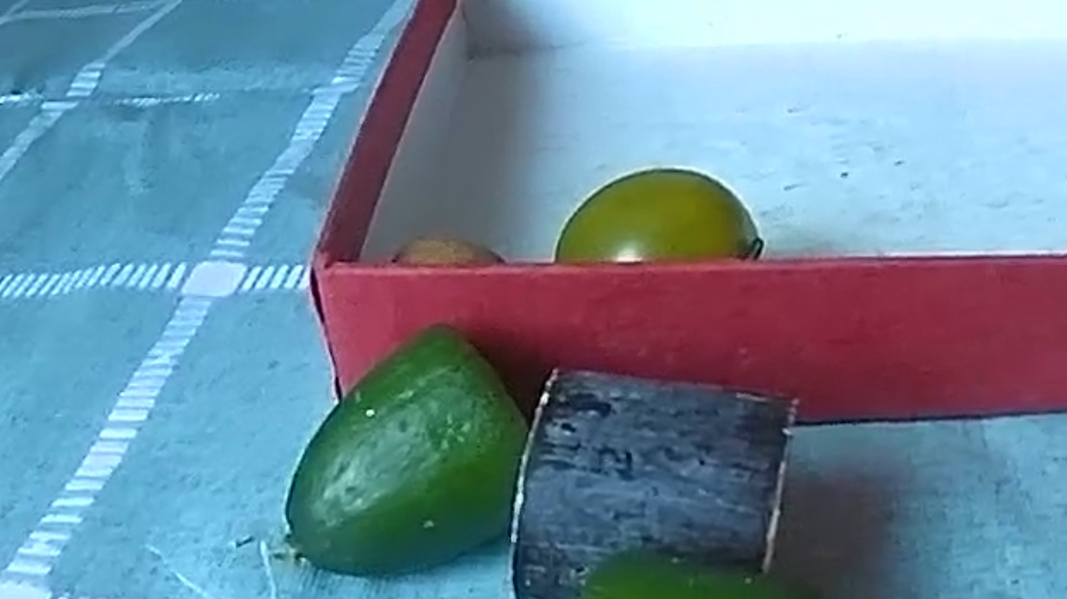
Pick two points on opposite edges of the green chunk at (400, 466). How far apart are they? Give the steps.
Actual span ≈ 2.9 cm
Edges: (339, 402), (478, 548)
Span in pixels = √((478 - 339)² + (548 - 402)²) = 202 px
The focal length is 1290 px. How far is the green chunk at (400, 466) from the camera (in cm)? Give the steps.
Distance from the camera = focal length × actual span / span in pixels = 1290 × 2.9 / 202 = 18.5 cm
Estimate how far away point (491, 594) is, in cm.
18.5
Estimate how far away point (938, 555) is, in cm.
18.8
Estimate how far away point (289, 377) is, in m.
0.235
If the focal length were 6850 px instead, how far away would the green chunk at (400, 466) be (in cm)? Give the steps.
Distance from the camera = focal length × actual span / span in pixels = 6850 × 2.9 / 202 = 98.3 cm
